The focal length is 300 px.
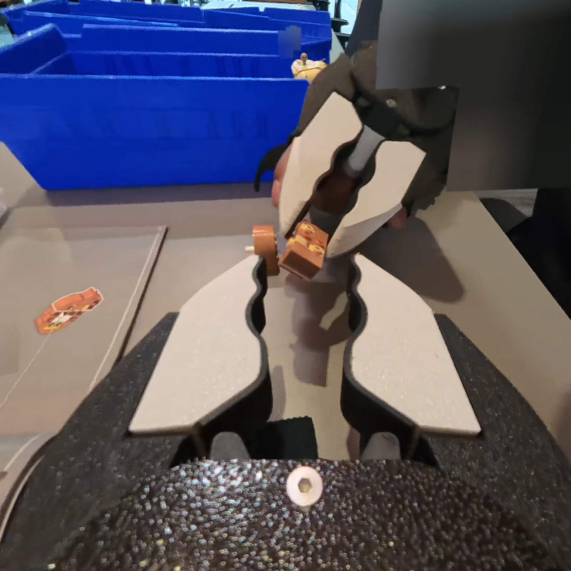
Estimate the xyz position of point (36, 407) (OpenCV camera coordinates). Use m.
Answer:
(-0.134, 0.066, 0.174)

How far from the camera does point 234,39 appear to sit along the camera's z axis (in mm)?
394

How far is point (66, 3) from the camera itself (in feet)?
2.133

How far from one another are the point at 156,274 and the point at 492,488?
24.2cm

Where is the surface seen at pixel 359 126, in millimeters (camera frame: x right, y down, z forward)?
(45, -94, 173)

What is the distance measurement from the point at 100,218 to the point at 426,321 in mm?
305

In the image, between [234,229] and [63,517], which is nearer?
[63,517]

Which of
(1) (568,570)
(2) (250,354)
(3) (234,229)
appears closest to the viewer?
(1) (568,570)

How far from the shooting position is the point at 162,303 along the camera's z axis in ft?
0.742

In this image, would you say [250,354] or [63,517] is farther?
[250,354]

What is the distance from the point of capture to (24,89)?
0.250 metres

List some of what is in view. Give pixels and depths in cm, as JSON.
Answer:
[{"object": "blue plastic bin", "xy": [146, 128], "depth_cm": 27.9}]

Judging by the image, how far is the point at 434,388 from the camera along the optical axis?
0.067 m

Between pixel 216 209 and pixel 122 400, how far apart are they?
25.6 cm

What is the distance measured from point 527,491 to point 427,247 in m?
0.242

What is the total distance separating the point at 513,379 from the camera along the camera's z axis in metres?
0.179

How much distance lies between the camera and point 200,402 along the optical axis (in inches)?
2.67

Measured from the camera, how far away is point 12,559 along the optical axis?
4.8 cm
